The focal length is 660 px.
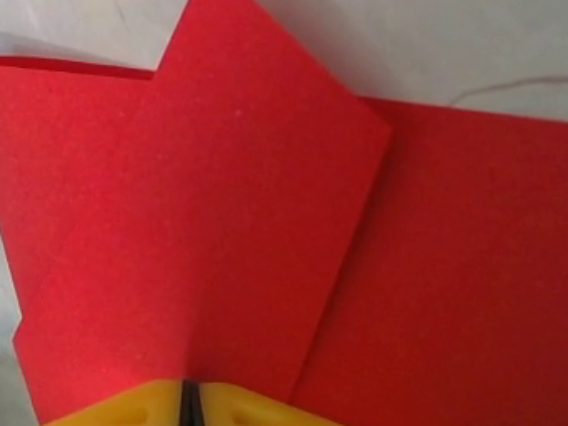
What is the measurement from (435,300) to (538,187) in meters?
0.016

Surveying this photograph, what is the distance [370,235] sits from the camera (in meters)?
0.066

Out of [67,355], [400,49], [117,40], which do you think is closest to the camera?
[400,49]

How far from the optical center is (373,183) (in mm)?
64

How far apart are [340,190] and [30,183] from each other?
0.190ft

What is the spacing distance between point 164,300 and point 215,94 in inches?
1.27

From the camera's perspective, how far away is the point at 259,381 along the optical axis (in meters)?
0.084

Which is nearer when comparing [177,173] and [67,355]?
[177,173]

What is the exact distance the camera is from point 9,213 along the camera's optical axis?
10.9cm

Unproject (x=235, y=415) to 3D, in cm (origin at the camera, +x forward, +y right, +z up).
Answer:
(8.0, -0.6, -2.4)

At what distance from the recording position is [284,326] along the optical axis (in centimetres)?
7.8

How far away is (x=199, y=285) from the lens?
0.084 m

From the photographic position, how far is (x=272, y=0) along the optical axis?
0.062 metres

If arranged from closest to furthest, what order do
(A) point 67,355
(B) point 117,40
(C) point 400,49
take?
(C) point 400,49 → (B) point 117,40 → (A) point 67,355

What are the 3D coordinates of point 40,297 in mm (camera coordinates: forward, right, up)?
(109, -42, -15)

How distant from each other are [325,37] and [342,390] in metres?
0.039

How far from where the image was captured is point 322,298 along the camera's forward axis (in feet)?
0.239

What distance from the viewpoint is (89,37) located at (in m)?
0.081

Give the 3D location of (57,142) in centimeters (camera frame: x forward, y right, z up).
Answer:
(9.2, -3.3, 1.0)

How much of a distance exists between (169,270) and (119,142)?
0.060 ft

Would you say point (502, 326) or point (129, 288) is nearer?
point (502, 326)

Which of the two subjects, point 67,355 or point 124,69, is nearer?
point 124,69
